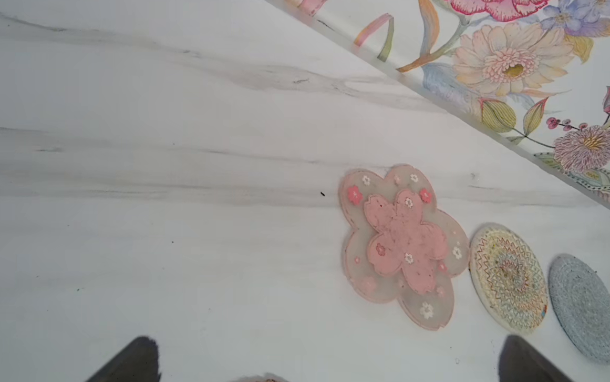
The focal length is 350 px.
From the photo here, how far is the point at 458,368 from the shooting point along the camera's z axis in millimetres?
318

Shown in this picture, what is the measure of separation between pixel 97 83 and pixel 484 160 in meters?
0.43

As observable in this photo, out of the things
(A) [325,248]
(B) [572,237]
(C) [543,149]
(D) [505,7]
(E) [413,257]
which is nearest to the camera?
(A) [325,248]

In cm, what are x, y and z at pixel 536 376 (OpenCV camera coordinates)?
(5.2, 3.9, 7.9)

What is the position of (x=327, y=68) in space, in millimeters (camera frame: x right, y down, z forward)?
(27, -134, 404)

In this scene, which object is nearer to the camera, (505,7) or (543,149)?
(505,7)

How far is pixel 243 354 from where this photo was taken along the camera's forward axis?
0.865 feet

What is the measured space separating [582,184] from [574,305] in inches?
9.64

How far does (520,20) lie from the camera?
0.39 meters

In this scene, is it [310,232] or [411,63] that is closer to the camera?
[310,232]

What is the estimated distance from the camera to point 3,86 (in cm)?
27.3

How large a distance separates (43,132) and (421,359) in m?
0.34

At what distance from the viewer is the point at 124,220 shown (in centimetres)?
26.9

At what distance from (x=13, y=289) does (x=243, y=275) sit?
139mm

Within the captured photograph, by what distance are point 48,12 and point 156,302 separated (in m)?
0.25

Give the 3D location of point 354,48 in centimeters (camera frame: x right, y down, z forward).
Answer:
(6.8, -18.0, 46.1)

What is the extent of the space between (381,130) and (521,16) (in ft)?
0.69

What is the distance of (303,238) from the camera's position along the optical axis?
31.2cm

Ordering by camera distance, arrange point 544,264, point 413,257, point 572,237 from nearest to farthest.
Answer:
point 413,257
point 544,264
point 572,237

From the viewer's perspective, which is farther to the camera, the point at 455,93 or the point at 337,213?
the point at 455,93

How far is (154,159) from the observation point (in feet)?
0.96

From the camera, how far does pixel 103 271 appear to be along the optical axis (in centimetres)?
25.3

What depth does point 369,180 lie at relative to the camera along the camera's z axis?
1.178ft
